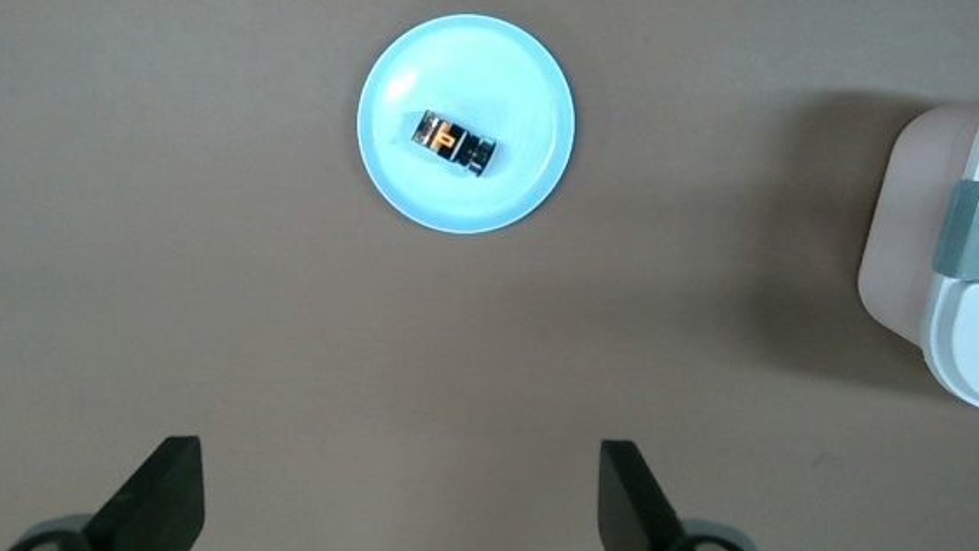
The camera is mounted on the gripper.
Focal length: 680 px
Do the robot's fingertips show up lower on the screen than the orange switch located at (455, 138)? Yes
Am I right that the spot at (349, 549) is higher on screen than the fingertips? No
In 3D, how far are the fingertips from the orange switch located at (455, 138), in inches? About 16.5 in
